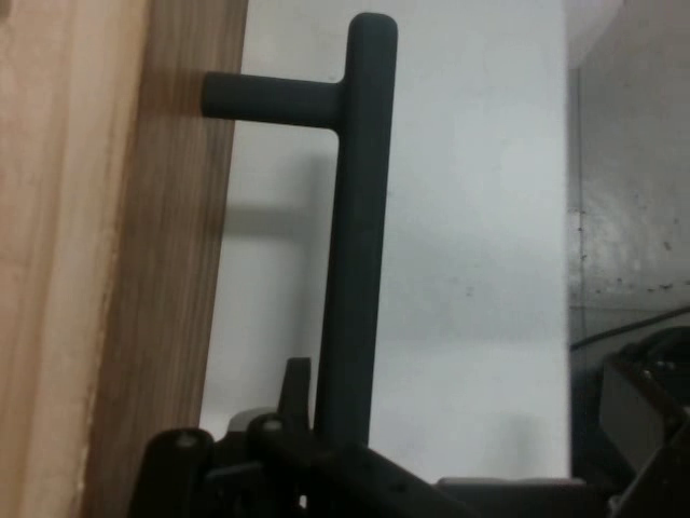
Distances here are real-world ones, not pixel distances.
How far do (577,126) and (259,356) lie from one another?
729 mm

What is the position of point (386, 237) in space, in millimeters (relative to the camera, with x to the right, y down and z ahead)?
(16, -8, 261)

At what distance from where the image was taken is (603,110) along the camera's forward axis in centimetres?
86.5

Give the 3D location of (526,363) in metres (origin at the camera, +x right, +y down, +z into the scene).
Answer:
(0.070, 0.040, 0.252)

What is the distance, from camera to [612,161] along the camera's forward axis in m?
0.850

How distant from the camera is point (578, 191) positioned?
0.843 m

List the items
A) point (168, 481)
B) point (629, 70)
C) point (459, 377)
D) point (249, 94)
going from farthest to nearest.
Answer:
point (629, 70)
point (459, 377)
point (249, 94)
point (168, 481)

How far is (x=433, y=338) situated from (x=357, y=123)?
112 mm

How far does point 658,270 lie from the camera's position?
0.820m

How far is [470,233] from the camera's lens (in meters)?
0.261

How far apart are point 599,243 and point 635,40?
28.7 cm

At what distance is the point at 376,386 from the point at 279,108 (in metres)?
0.122

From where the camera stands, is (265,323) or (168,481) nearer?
(168,481)

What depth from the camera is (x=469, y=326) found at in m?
0.254

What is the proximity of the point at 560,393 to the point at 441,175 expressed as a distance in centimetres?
9.6

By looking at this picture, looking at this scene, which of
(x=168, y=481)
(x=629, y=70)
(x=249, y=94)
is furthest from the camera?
(x=629, y=70)

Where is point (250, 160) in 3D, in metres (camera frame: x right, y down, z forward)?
(-0.039, -0.040, 0.264)

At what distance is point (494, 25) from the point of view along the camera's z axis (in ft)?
0.911

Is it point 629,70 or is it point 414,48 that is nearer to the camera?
point 414,48

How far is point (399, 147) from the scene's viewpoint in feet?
0.876

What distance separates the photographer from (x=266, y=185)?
0.862 feet

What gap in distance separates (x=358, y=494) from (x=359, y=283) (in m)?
0.069

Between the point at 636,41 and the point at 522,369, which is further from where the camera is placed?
the point at 636,41
